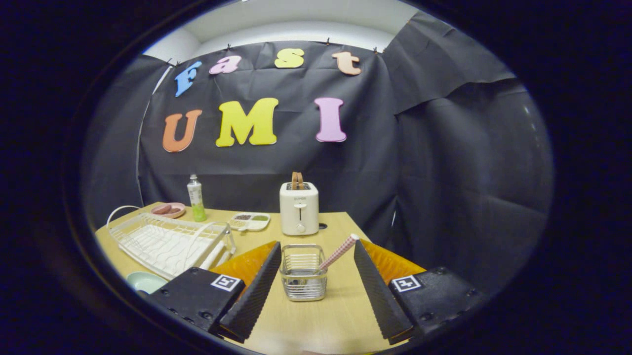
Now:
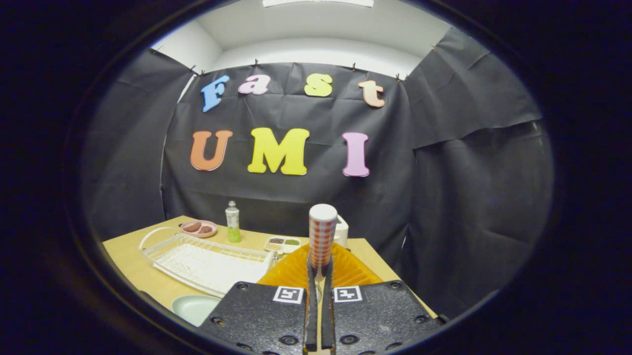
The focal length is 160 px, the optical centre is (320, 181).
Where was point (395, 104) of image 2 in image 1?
[372, 73]
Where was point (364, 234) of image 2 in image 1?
[346, 208]
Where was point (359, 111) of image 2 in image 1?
[332, 78]
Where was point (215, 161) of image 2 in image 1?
[185, 141]
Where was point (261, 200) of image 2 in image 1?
[230, 175]
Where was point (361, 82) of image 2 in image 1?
[335, 53]
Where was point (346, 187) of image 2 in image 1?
[321, 154]
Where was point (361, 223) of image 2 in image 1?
[342, 195]
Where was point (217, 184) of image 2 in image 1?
[188, 164]
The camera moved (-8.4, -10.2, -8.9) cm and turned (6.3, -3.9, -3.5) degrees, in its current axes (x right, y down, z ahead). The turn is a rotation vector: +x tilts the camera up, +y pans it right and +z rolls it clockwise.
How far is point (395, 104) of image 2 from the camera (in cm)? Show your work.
In image 1: (372, 73)
Lens distortion: too large to triangulate
Estimated depth ≈ 94.8 cm
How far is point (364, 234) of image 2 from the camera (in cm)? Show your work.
In image 1: (346, 208)
Lens distortion: too large to triangulate
Estimated depth ≈ 94.7 cm
